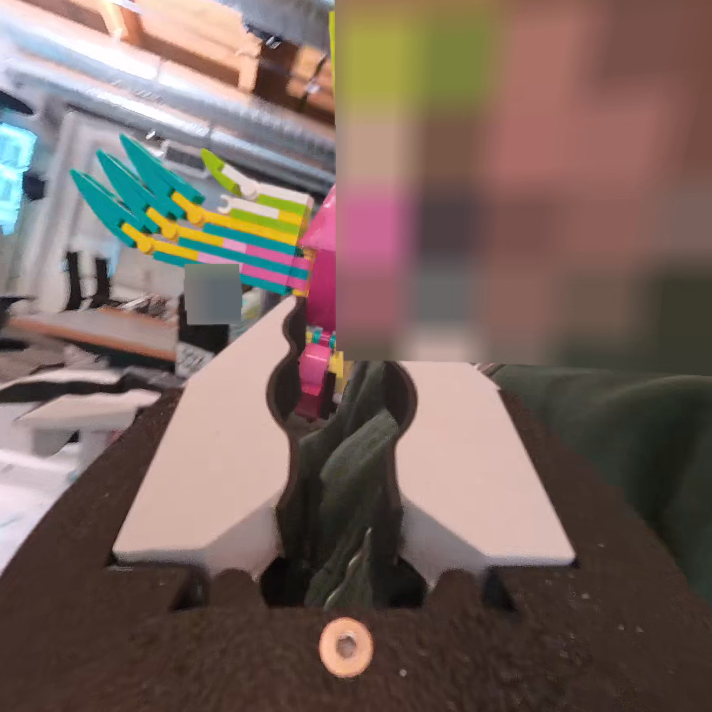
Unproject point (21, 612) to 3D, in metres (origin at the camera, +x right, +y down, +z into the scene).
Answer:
(-0.043, 0.033, 0.055)

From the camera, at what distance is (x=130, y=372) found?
0.355 meters

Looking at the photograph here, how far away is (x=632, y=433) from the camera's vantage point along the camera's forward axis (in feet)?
0.746

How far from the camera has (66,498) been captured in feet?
0.229

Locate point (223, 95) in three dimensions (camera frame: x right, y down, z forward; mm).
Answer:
(-1364, -2682, 4352)

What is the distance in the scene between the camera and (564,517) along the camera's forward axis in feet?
0.230

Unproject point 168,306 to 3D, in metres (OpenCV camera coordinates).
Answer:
(-1.523, -0.405, 3.453)

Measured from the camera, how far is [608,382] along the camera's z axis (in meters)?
0.250

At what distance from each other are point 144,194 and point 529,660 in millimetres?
153

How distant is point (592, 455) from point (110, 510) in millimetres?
234

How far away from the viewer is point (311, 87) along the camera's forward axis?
13.804 ft

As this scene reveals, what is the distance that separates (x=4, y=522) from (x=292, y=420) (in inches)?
13.46

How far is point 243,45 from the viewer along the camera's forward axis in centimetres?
398.7

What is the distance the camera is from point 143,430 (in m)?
0.083

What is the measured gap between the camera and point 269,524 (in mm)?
69
